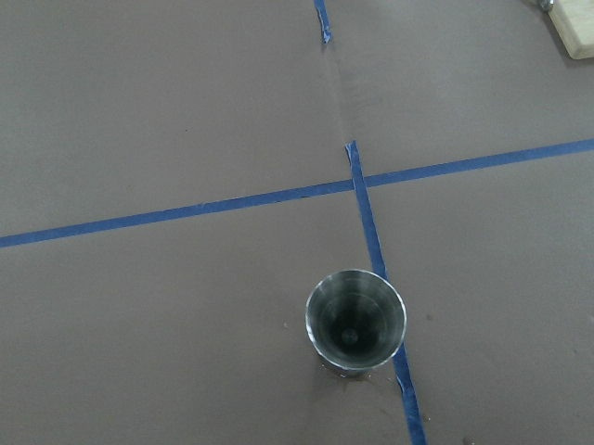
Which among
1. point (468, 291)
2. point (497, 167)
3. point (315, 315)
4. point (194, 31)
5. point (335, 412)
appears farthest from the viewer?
point (194, 31)

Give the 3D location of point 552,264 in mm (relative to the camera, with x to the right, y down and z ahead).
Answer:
(191, 30, 322)

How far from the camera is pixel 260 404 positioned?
0.30 m

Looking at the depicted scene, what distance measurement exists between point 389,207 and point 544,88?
18.1 centimetres

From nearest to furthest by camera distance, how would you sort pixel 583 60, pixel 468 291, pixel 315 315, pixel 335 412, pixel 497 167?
pixel 315 315, pixel 335 412, pixel 468 291, pixel 497 167, pixel 583 60

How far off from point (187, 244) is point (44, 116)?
0.680 ft

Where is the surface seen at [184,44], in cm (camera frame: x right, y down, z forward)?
(-11.4, -18.2, 43.5)

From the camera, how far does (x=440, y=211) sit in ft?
1.13

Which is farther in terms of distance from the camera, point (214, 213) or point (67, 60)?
point (67, 60)

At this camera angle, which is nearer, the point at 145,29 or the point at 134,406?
the point at 134,406

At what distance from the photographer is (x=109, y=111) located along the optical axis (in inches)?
16.21

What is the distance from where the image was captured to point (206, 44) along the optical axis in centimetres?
43.3

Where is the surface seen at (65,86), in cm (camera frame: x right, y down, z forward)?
(-23.1, -13.8, 42.8)

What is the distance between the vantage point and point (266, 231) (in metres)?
0.35

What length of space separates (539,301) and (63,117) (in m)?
0.44

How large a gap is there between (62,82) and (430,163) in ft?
1.20

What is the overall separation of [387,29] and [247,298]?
292mm

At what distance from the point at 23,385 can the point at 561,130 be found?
0.47 metres

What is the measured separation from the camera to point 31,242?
0.37 metres

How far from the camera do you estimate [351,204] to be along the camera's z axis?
1.163 ft

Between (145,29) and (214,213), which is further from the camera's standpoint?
(145,29)

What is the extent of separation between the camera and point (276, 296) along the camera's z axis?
0.33 metres

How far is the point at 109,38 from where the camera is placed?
0.45 metres
